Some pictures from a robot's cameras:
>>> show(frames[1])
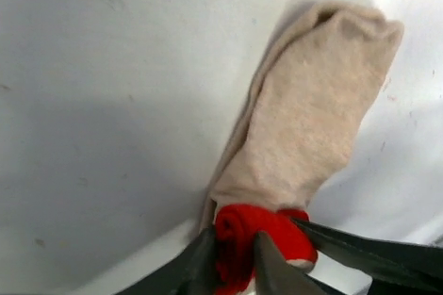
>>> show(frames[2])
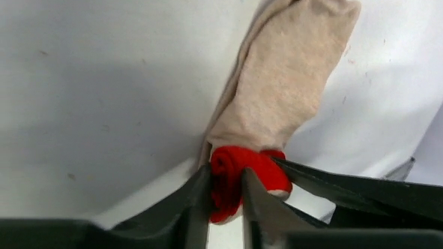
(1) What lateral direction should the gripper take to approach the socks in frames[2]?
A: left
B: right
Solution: B
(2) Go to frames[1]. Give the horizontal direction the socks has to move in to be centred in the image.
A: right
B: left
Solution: B
